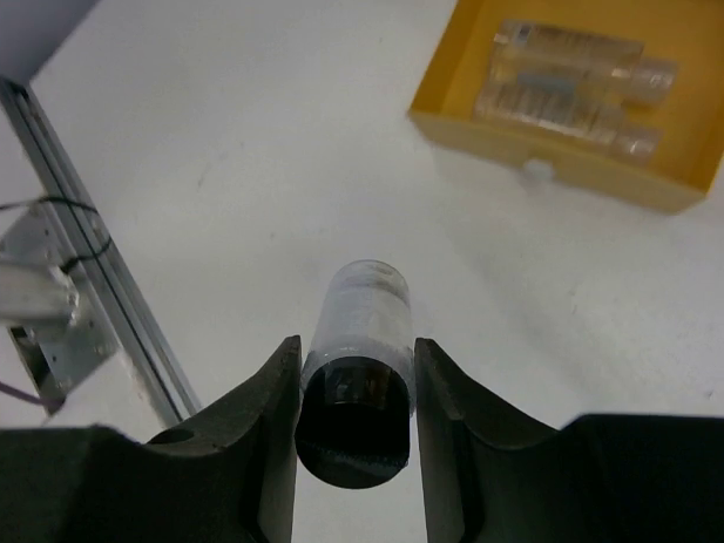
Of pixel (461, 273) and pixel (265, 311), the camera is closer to pixel (461, 273).
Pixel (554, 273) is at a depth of 322 mm.
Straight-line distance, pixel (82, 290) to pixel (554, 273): 432 mm.
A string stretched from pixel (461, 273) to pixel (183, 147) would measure 292 mm.
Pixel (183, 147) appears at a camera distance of 443 mm.
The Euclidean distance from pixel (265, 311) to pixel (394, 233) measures 129 mm.
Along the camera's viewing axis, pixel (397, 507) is 343 mm out.
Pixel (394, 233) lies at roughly 364 mm from the camera.
